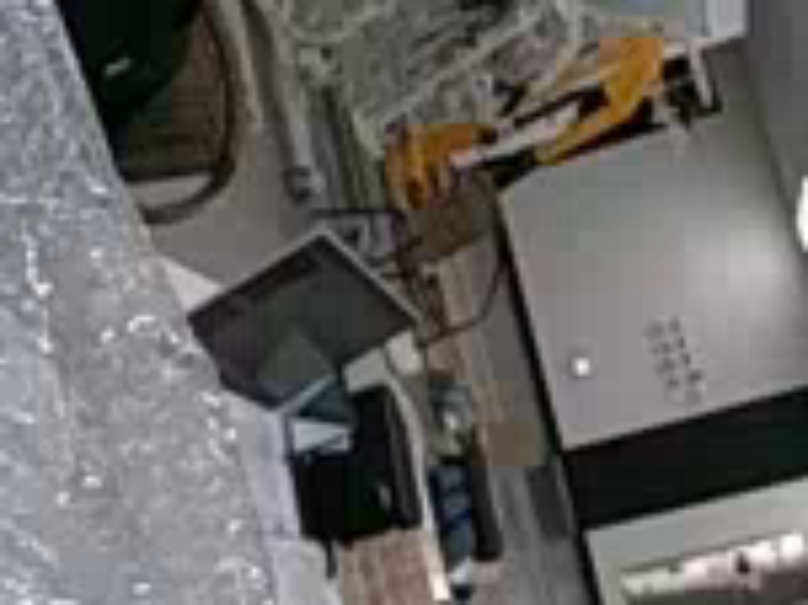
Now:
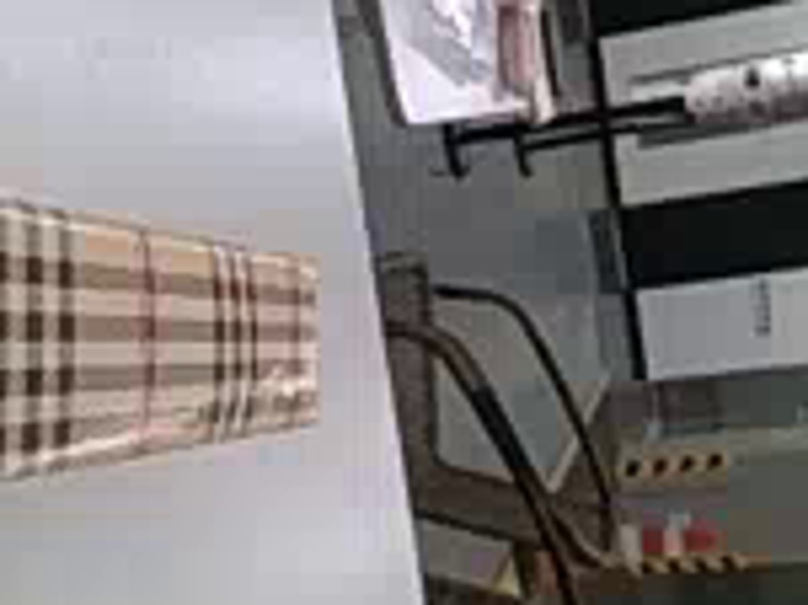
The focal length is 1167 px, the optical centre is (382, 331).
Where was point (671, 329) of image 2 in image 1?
out of view
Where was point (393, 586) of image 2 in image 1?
out of view
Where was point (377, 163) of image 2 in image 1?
out of view
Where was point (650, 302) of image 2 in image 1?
out of view
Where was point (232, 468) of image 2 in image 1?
out of view
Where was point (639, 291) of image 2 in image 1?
out of view
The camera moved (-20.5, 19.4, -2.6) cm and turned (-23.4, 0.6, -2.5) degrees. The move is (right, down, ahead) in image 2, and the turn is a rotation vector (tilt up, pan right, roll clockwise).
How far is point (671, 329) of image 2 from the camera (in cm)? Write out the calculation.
In image 1: out of view, so can't triangulate
Depth by eye ≈ 1041.8 cm
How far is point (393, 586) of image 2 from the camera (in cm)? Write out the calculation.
In image 1: out of view, so can't triangulate
Depth by eye ≈ 58.2 cm
